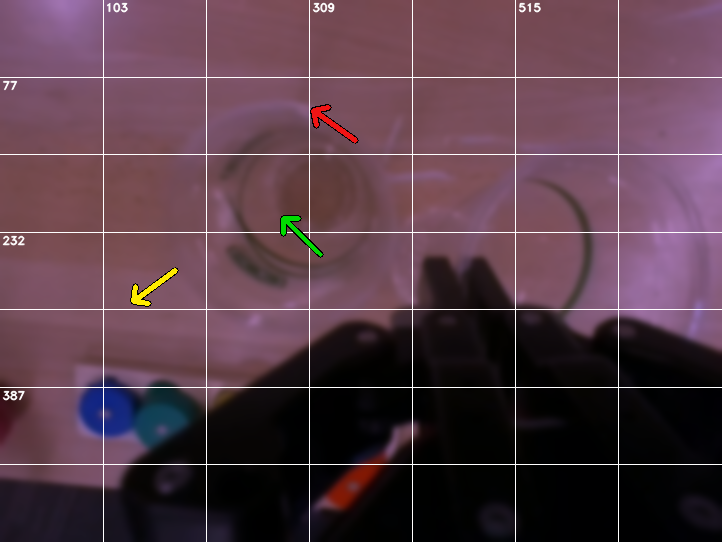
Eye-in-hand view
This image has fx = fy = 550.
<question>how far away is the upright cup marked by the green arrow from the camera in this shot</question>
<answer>34 cm.</answer>
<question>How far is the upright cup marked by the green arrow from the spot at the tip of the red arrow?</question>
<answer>7 cm.</answer>
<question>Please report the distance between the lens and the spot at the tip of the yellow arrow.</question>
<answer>36 cm.</answer>
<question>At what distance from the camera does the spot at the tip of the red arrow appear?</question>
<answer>32 cm.</answer>
